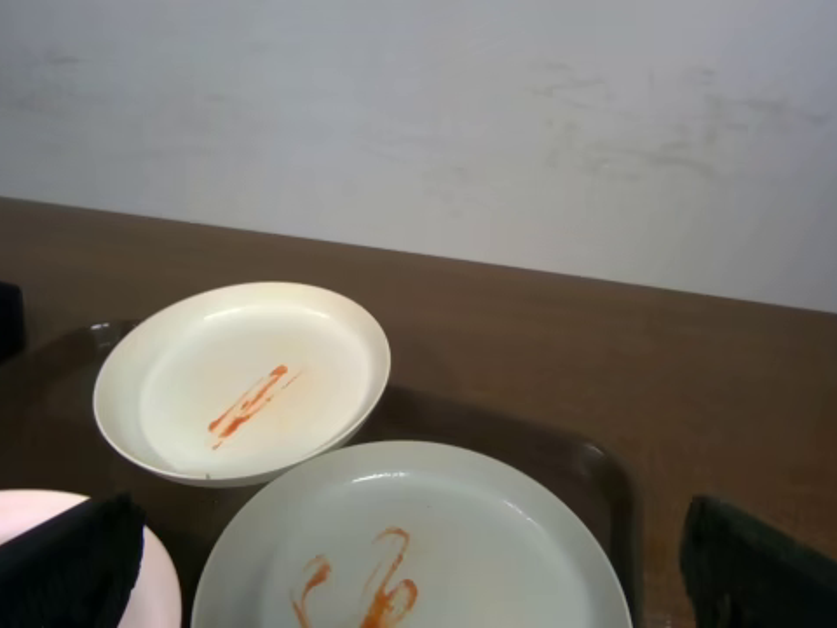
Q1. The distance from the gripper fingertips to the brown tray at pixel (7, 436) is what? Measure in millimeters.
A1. 356 millimeters

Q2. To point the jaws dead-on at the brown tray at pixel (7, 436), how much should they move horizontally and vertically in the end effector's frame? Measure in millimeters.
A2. left 249 millimeters, then down 144 millimeters

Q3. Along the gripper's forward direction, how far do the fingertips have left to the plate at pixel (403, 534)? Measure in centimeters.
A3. 14.7 centimeters

